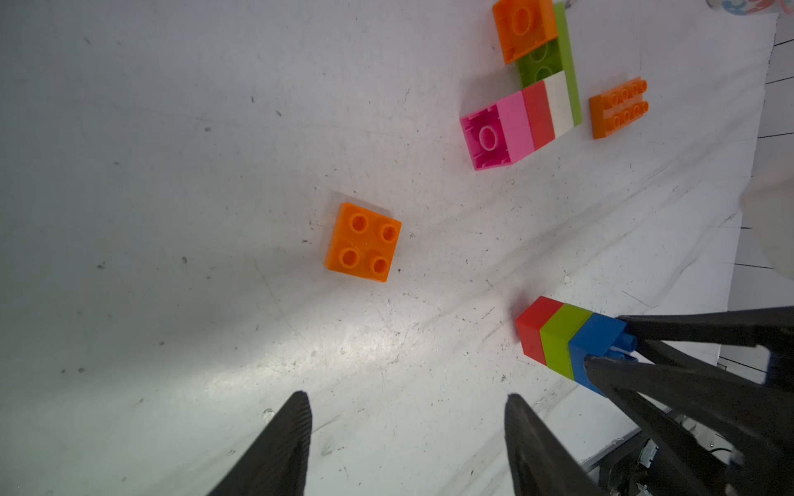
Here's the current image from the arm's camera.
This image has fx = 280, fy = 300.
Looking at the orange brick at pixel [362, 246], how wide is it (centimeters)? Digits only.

3.2

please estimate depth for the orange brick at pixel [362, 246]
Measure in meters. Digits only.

0.138

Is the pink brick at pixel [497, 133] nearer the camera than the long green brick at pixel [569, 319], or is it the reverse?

pink brick

